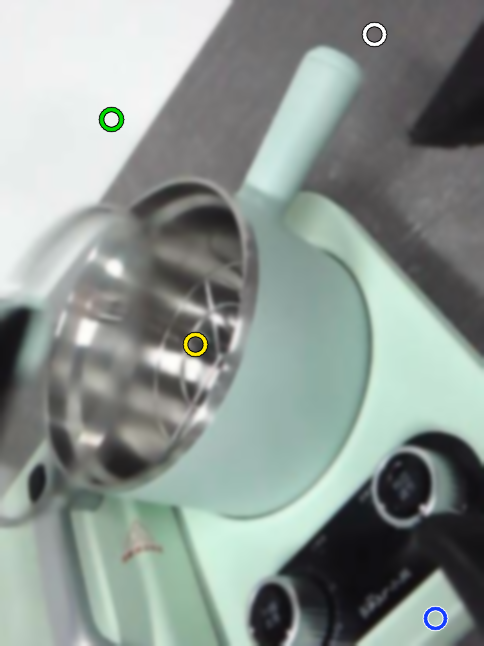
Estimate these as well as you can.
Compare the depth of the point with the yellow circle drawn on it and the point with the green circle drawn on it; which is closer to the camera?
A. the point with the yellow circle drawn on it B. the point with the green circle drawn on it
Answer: A
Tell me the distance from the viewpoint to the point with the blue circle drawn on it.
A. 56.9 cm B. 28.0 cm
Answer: B
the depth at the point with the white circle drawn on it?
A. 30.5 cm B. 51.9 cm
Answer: B
